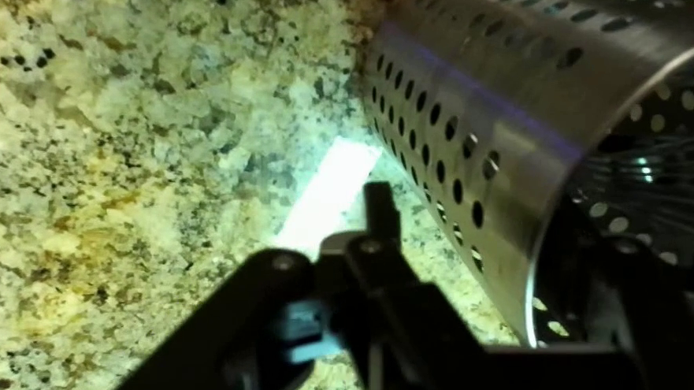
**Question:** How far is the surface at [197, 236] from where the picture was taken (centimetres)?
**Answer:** 31.7 centimetres.

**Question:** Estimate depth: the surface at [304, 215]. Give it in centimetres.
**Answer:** I'd say 32.5 centimetres.

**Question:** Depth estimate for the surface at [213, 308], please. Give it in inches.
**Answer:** Approximately 4.2 inches.

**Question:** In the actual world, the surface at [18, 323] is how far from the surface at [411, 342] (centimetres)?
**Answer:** I'd say 29.8 centimetres.

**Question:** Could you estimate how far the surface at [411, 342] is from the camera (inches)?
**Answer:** Close to 3.5 inches.

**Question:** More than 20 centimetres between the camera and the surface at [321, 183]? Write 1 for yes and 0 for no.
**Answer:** 1

